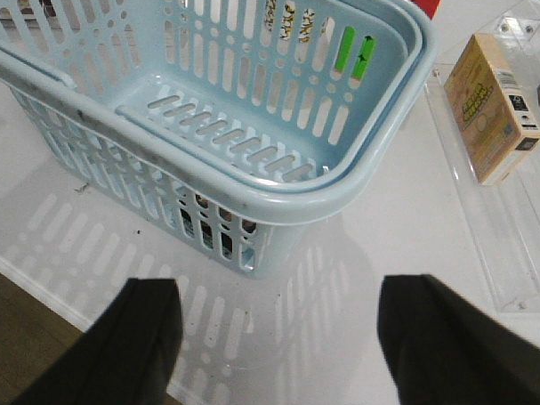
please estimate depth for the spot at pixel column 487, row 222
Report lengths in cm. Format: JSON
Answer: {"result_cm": 46.2}
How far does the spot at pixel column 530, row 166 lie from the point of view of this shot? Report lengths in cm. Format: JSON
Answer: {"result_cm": 51.3}
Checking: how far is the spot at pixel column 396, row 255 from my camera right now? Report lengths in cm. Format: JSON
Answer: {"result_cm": 42.9}
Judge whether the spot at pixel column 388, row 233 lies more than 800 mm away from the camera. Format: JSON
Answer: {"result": false}
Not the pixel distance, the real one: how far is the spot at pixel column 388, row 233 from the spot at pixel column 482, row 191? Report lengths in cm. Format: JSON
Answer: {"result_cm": 12.9}
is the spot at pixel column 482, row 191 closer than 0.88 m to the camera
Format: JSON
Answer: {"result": true}
